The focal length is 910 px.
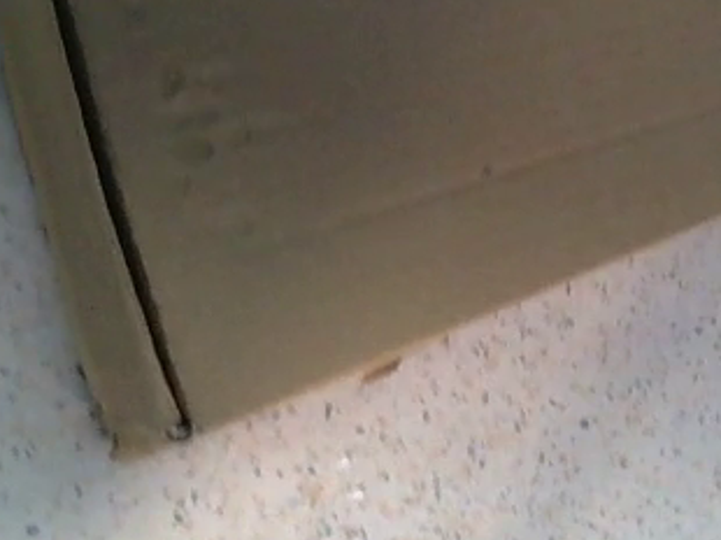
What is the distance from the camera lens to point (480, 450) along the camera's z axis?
0.30 metres

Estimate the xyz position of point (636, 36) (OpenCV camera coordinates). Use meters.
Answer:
(0.086, -0.073, 0.272)

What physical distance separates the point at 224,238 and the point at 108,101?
3.9 centimetres

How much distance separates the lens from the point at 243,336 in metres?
0.21

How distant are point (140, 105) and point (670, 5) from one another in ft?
0.58

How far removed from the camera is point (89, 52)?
191 millimetres

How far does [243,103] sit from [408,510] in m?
0.15

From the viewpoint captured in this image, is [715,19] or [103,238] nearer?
[103,238]

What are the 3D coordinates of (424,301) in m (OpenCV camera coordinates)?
(0.016, 0.008, 0.229)

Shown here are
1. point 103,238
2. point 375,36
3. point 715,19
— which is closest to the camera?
point 103,238

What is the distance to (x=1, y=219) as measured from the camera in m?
0.23

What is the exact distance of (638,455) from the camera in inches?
13.41

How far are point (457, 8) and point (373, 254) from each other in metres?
0.07

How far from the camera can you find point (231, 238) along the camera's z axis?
0.20 metres

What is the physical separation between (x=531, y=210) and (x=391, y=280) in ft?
0.16

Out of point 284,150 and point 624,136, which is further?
point 624,136

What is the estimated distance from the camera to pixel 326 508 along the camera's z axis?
27.6cm

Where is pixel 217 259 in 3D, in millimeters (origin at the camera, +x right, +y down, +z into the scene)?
(-31, -3, 203)

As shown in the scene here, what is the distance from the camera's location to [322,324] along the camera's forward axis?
21.5cm

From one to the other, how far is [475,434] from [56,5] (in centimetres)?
18.8

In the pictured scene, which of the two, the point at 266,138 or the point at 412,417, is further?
the point at 412,417

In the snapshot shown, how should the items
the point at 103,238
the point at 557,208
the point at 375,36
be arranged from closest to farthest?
the point at 103,238, the point at 375,36, the point at 557,208

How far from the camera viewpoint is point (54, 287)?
0.786 ft
